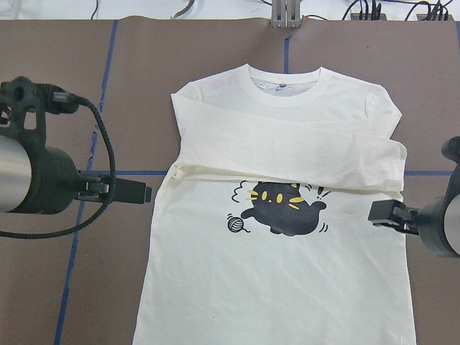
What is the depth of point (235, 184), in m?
0.885
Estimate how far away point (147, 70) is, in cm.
98.3
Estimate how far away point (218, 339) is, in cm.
77.7
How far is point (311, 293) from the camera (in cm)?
81.0
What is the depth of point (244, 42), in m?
1.022
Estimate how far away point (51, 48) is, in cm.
101.1
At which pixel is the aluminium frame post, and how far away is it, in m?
(285, 14), 0.992 m
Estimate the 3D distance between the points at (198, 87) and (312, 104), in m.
0.255
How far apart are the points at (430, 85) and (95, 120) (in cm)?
73.2
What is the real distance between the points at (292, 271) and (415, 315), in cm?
23.6
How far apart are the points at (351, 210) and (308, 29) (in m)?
0.465
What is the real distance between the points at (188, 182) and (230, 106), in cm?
19.3
